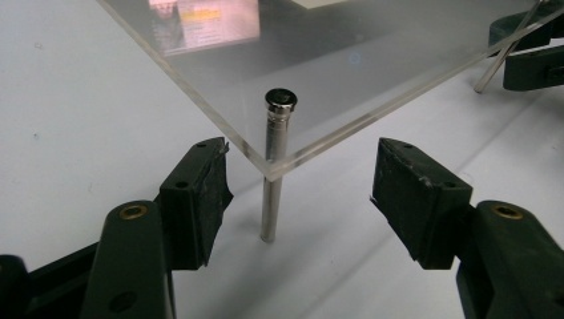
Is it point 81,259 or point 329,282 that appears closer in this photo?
point 81,259

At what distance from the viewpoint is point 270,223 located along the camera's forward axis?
0.366 feet

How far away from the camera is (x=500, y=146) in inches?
7.84

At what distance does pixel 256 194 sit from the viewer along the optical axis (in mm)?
133

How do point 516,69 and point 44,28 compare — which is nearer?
point 44,28

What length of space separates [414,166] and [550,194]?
6.64 inches

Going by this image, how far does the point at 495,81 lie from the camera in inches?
9.88

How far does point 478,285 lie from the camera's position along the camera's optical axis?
0.066m

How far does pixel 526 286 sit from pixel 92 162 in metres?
0.145

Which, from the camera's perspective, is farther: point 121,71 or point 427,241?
point 121,71

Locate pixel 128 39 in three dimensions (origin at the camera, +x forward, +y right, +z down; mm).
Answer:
(172, -92, -72)

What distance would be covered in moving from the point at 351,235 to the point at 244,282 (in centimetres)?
5.3

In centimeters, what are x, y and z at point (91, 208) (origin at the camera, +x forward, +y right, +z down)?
(11.2, -7.5, 1.9)

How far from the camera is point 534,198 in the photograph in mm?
178

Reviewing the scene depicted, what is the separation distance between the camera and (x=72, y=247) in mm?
103

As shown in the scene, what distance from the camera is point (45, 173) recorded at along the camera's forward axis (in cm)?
11.6

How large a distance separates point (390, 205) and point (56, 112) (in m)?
0.149

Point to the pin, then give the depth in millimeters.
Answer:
(272, 201), 101 millimeters
